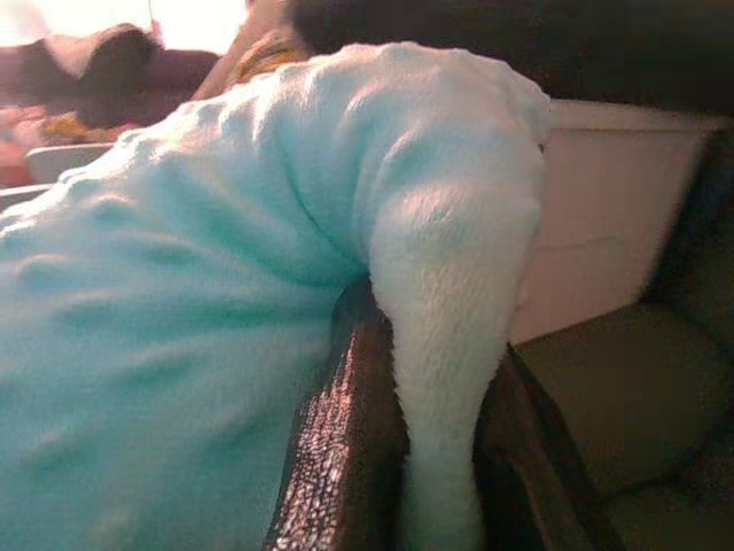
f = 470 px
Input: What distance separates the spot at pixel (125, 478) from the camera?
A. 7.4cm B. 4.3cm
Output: A
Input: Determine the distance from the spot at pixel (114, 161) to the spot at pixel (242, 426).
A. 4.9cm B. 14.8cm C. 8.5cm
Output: C
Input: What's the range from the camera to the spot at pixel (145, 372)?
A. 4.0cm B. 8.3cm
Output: B
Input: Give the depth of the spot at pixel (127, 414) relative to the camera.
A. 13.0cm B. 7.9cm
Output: B
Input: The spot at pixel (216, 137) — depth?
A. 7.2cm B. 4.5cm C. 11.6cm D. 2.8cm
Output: C
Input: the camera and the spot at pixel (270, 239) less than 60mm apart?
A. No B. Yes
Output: A
